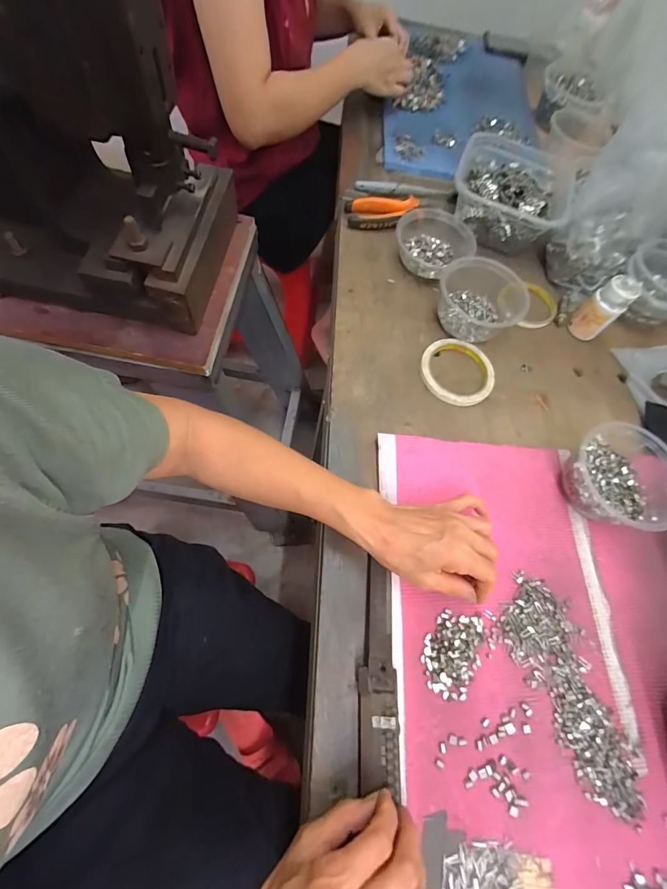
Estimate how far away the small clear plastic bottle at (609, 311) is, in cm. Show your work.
Edges: (572, 336), (635, 278)
Physical size parallel to the image plane ≈ 11.8 cm
Size in pixels = √((635 − 572)² + (336 − 278)²) = 86 px
Focal length ≈ 380 px
Distance from the camera = focal length × physical size ÷ size in pixels = 380 × 11.8 ÷ 86 = 52.1 cm
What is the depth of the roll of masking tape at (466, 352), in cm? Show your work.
Edges: (420, 372), (494, 372)
Physical size parallel to the image plane ≈ 9.7 cm
Size in pixels = 494 − 420 = 74 px
Distance from the camera = focal length × physical size ÷ size in pixels = 380 × 9.7 ÷ 74 = 49.8 cm
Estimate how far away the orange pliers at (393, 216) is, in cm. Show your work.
Edges: (343, 206), (438, 206)
Physical size parallel to the image plane ≈ 14.9 cm
Size in pixels = 438 − 343 = 95 px
Distance from the camera = focal length × physical size ÷ size in pixels = 380 × 14.9 ÷ 95 = 59.6 cm
